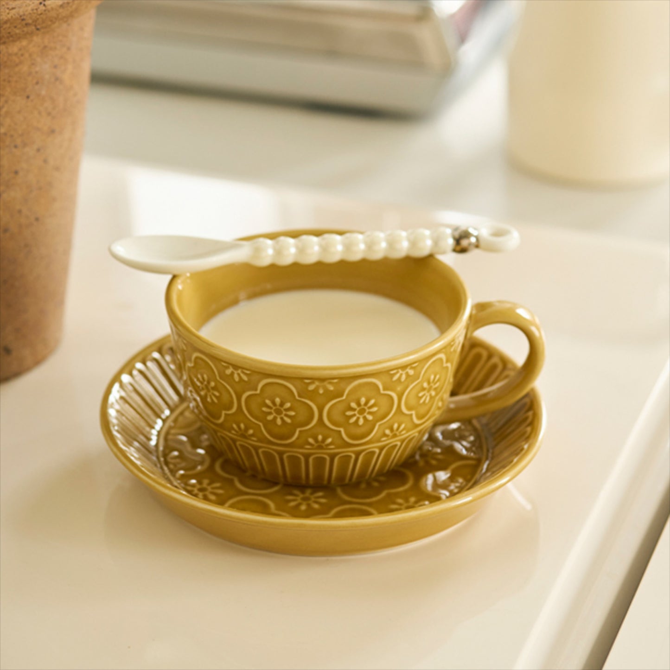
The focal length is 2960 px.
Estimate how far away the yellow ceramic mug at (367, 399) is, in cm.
99.1
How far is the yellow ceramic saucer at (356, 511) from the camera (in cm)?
101.1
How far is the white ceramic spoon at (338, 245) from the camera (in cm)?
102.1
